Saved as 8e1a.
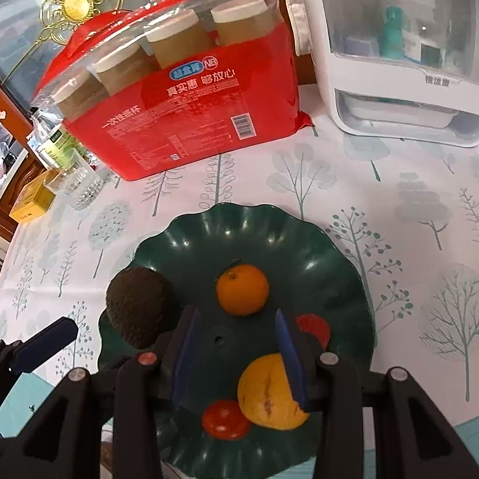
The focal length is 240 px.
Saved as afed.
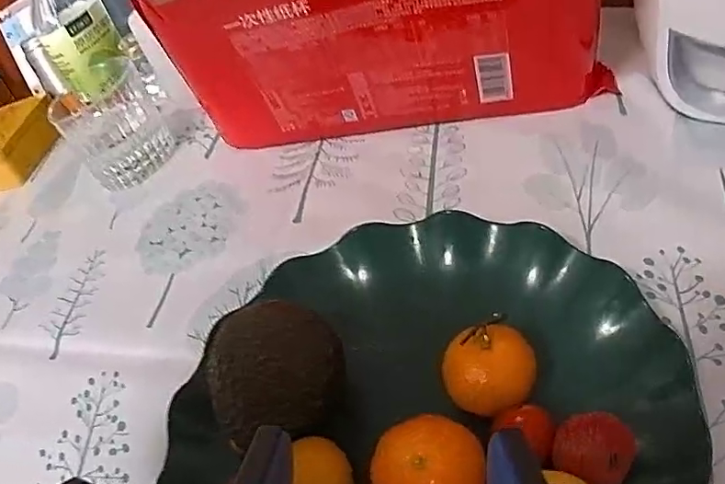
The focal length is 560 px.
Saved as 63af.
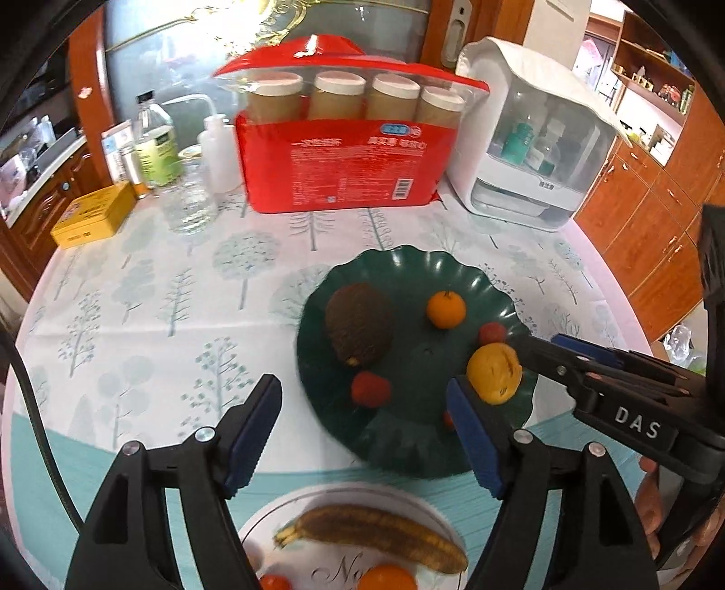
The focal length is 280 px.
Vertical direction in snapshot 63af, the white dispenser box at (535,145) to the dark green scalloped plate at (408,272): down.
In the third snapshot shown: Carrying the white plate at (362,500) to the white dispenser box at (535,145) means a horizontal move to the right in the frame.
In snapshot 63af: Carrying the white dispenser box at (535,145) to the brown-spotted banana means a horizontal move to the left in the frame.
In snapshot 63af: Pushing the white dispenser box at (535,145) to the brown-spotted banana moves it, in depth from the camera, closer
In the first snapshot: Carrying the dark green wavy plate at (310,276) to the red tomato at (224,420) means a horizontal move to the left in the frame.
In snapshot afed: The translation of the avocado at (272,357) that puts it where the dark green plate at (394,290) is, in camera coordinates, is 5.1 centimeters right, 2.8 centimeters up and 6.0 centimeters forward.
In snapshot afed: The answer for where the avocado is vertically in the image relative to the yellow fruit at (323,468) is up.
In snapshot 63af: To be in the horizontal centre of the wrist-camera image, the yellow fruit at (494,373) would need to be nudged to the left.
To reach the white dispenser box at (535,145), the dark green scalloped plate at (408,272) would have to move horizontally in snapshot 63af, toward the right.
